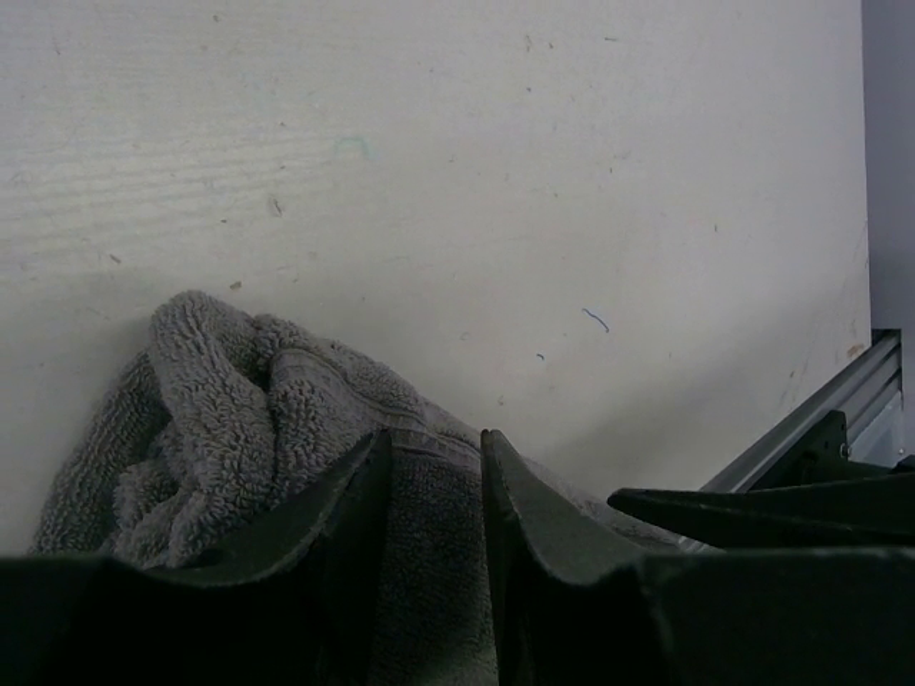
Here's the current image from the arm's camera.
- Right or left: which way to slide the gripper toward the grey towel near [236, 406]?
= left
